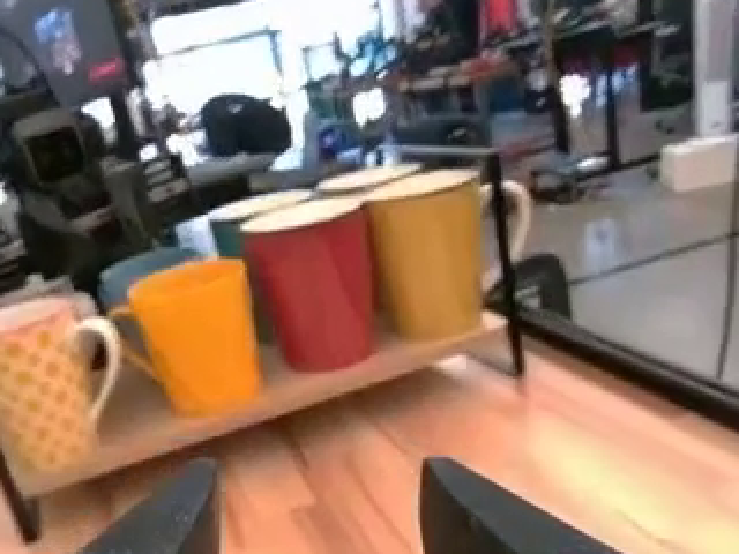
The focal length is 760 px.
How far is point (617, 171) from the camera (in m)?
4.686
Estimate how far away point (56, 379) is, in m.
0.505
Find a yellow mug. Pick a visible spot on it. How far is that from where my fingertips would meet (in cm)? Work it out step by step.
Where the fingertips would meet: at (331, 485), depth: about 10.9 cm
Yellow mug: at (188, 308), depth: about 52.2 cm
Ahead = object depth - fingertip depth = 52.2 - 10.9 = 41.3 cm
Right of the fingertips: about -5.9 cm
Down from the fingertips: about -5.2 cm
Distance = sqrt(ahead^2 + right^2 + down^2) = sqrt(41.3^2 + (-5.9)^2 + (-5.2)^2) = 42.0 cm
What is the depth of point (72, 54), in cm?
116.9
